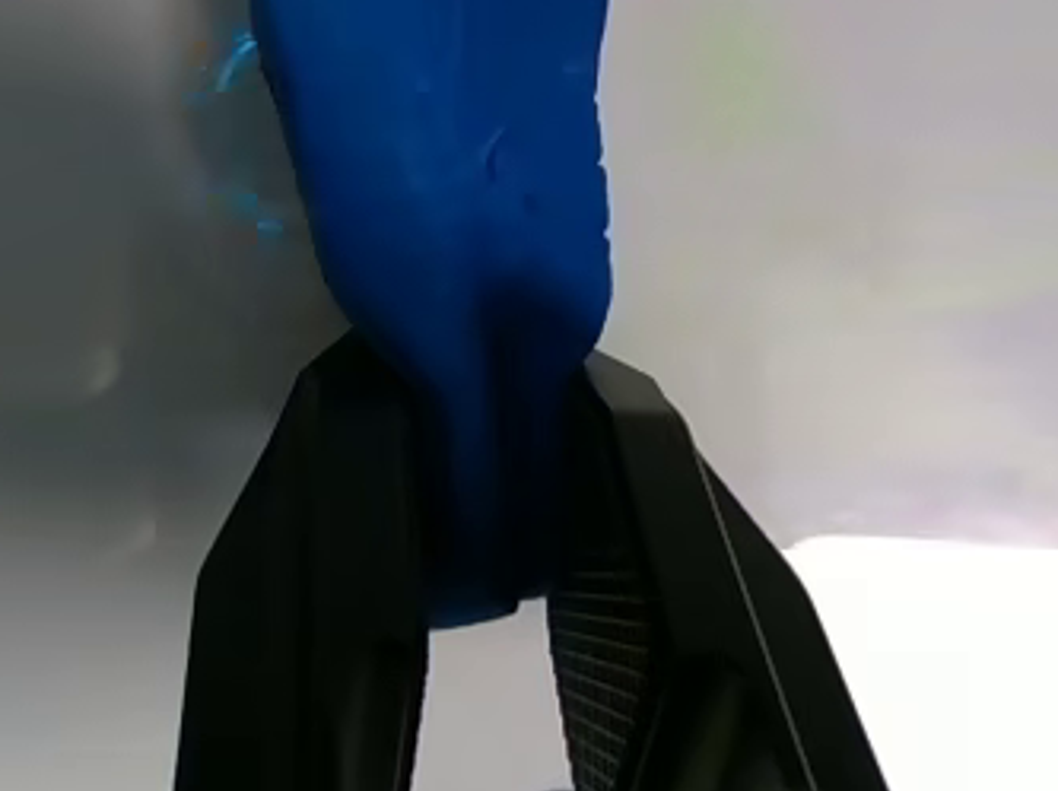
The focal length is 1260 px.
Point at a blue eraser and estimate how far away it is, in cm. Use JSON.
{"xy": [430, 33], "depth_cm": 12.4}
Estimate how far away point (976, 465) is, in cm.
17.4
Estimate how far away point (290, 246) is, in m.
0.15
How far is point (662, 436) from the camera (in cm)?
11.6
